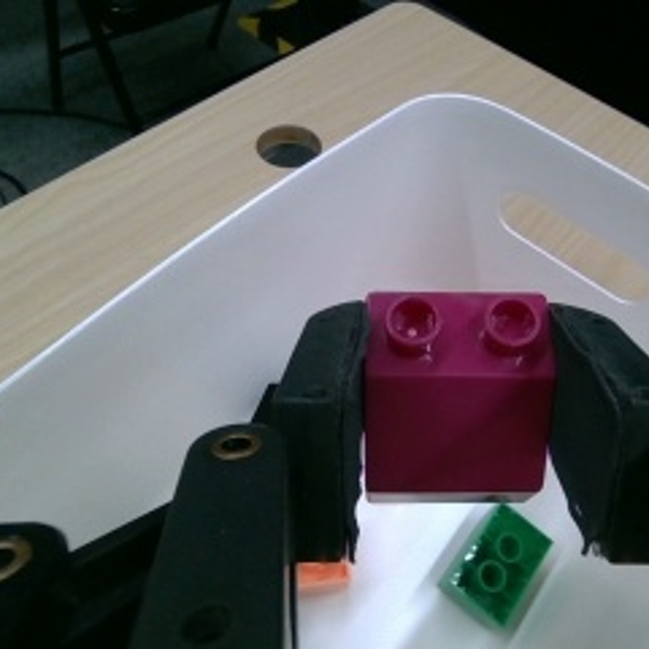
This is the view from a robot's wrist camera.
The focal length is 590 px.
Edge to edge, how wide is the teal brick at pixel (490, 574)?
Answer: roughly 35 mm
